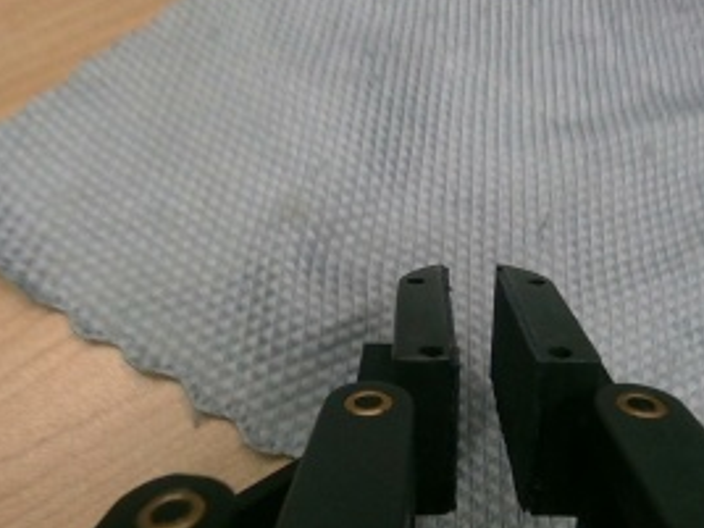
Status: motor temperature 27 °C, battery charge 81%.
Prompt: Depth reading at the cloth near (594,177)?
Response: 16.1 cm

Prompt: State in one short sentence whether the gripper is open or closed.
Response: The gripper is partly open, with a gap between its fingers.

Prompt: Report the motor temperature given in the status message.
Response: 27 °C

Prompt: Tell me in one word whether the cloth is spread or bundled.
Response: Spread

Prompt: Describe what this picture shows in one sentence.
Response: A black two-fingered gripper is positioned over a textured grey cloth with a wavy edge, lying on a light wooden surface.

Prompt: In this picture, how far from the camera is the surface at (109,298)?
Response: 14.4 cm

